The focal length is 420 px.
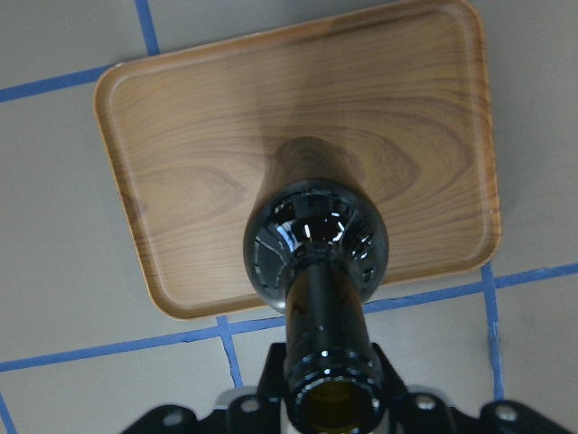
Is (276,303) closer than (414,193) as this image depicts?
Yes

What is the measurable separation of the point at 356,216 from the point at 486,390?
306 mm

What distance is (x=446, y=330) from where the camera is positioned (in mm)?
386

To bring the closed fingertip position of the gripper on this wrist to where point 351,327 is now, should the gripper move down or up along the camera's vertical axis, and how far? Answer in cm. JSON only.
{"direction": "up", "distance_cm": 2.2}

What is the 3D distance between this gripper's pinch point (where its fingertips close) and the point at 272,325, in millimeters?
234

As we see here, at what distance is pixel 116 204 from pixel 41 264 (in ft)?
0.305

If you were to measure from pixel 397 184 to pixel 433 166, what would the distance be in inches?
1.27

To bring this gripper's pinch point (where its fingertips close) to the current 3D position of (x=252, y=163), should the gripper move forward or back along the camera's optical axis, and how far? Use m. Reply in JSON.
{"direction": "forward", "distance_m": 0.192}

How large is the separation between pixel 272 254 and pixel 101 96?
0.774 feet

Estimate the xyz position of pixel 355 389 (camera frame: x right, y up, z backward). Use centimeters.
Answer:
(1.8, -5.0, -12.1)

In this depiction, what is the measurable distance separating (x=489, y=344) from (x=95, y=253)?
1.218 ft

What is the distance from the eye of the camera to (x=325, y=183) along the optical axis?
19.9cm

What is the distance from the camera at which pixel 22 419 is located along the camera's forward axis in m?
0.417

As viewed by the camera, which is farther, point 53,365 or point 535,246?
point 53,365

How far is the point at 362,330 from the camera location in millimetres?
142

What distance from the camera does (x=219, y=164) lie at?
0.353m

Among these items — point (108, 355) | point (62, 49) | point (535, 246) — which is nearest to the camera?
point (62, 49)

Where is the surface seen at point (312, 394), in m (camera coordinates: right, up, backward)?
(0.006, -0.052, -0.123)

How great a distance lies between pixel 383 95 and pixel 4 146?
32.3 cm

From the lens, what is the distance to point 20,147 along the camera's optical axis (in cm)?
35.6

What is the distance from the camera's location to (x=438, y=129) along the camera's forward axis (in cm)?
34.3

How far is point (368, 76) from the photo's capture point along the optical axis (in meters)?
0.335

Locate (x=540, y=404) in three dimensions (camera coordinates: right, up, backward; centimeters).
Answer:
(23.9, -18.2, -40.2)

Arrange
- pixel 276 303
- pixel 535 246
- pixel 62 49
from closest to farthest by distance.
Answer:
pixel 276 303
pixel 62 49
pixel 535 246

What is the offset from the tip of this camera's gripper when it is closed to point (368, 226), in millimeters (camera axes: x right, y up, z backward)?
(24, 54, -37)

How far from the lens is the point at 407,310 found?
1.253 feet
